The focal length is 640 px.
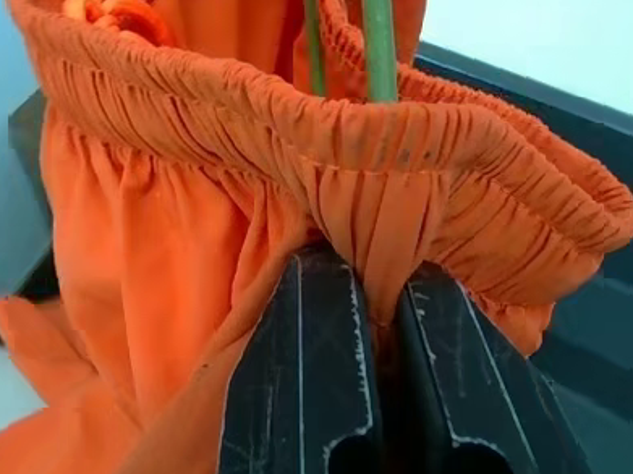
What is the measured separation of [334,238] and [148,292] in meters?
0.059

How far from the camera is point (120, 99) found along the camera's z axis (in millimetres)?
118

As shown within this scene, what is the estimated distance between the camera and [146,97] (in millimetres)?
113

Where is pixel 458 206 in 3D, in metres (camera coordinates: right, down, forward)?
(0.019, -0.004, 0.087)

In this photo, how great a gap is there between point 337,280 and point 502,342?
20mm

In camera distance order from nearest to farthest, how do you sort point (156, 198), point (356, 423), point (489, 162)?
point (356, 423) < point (489, 162) < point (156, 198)

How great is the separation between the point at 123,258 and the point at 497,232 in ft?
0.244

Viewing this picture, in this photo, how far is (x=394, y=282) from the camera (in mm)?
81

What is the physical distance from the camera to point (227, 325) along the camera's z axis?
105mm

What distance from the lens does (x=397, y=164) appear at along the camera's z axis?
0.077 metres

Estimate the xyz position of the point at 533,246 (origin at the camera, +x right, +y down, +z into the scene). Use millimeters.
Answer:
(33, 1, 97)

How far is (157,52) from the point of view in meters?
0.103

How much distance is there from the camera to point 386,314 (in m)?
0.082

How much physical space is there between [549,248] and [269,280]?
0.142 feet

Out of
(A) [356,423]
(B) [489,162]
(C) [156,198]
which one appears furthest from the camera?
(C) [156,198]

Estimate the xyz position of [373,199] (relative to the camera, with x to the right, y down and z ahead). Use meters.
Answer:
(0.007, -0.005, 0.079)

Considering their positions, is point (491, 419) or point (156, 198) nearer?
point (491, 419)

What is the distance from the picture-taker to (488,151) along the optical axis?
8.2 centimetres

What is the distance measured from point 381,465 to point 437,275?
27mm

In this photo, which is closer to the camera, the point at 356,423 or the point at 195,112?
the point at 356,423

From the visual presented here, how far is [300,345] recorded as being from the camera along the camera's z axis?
6.9 centimetres
